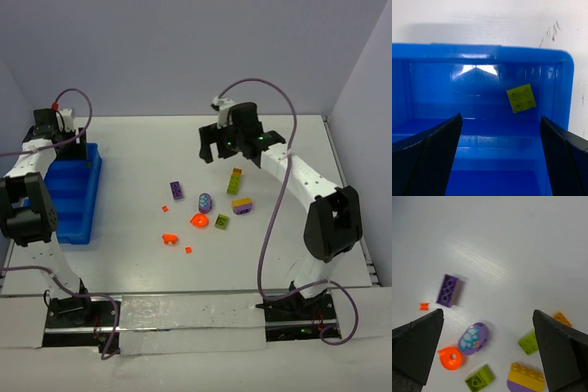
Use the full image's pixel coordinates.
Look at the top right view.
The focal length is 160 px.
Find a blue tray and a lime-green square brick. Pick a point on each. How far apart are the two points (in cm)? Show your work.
Blue tray: pixel (555, 57), depth: about 13.9 cm
Lime-green square brick: pixel (521, 98), depth: about 20.7 cm
Difference across the image: about 4.2 cm
Depth difference = 20.7 - 13.9 = 6.8 cm
Total distance = sqrt(difference across the image^2 + depth difference^2) = sqrt(4.2^2 + 6.8^2) = 8.0 cm
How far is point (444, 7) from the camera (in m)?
0.205
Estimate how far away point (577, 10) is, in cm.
20.9
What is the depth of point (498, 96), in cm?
22.6
